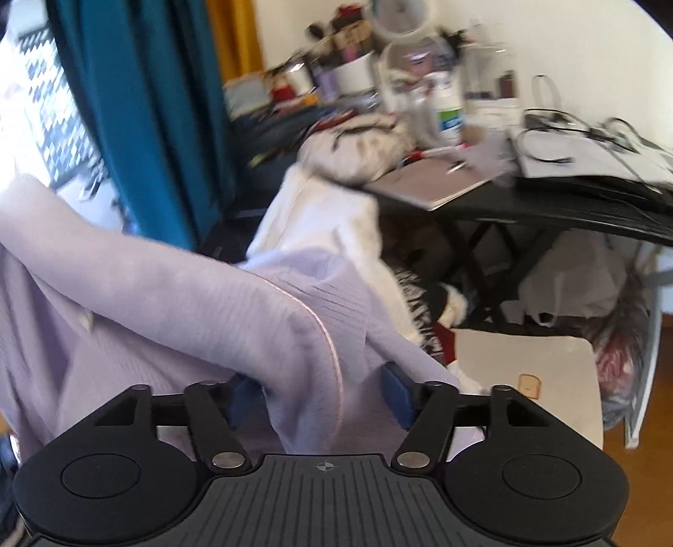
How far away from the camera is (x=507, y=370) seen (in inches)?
16.41

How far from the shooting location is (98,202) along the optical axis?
1.545 meters

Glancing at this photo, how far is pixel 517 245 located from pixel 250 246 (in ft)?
2.619

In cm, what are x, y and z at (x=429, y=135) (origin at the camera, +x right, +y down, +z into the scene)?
(24.9, -35.7, 61.9)

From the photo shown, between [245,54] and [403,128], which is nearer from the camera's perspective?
[403,128]

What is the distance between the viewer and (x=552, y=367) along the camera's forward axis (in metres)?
0.391

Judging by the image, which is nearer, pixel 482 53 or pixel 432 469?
pixel 432 469

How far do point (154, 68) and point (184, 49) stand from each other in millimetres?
76

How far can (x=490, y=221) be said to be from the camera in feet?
1.328

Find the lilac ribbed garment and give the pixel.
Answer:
[189,307]

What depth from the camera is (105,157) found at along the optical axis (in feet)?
1.572

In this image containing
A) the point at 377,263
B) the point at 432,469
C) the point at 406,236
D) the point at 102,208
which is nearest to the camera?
the point at 432,469

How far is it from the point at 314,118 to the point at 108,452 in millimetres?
746

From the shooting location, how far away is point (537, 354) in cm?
41.8

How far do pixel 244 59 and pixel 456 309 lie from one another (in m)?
0.824

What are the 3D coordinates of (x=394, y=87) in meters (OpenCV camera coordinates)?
(0.187, -0.513, 0.652)

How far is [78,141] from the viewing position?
1.334 m

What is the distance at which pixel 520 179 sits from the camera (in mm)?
402
